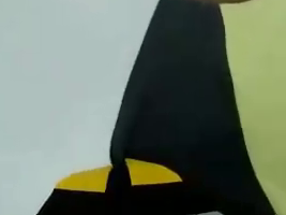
Along the viewing direction, how far away is the surface at [90, 98]? Use cm.

Maybe 14.9cm.

From the camera, how far is the white table near [9, 49]? Use cm.

Roughly 16.3cm from the viewpoint.

If I'm looking through this camera, how far away is the black sleeve near [175, 91]? Use cm.

Somewhere near 14.3cm.

Would you say the surface at [285, 137] sits under 20cm away from the camera? True or false?

true

